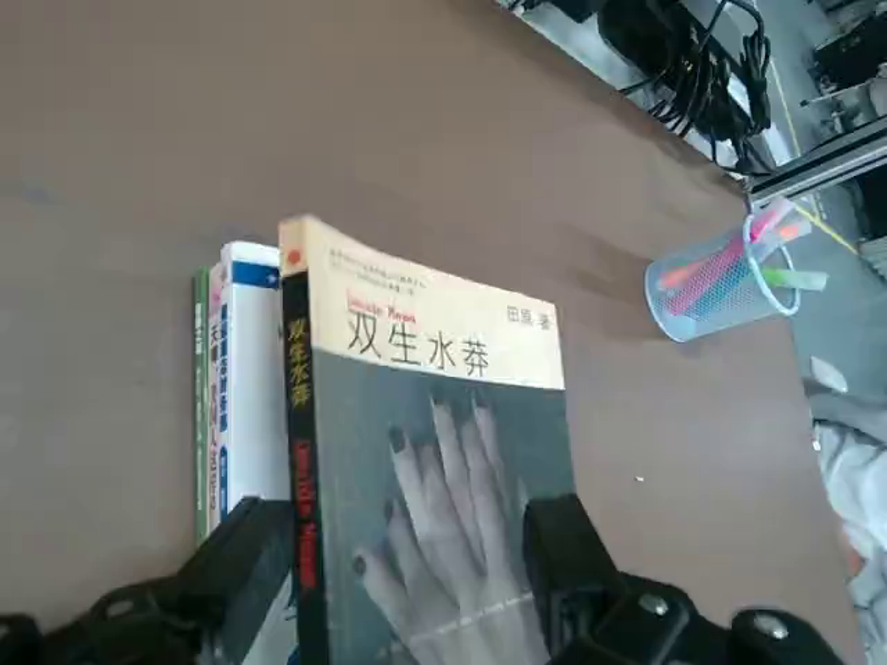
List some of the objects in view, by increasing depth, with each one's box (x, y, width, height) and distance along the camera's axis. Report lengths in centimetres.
- white book: [218, 241, 73, 279], 19.4 cm
- mesh pen holder: [644, 216, 156, 126], 44.7 cm
- black cable bundle: [621, 0, 150, 175], 61.5 cm

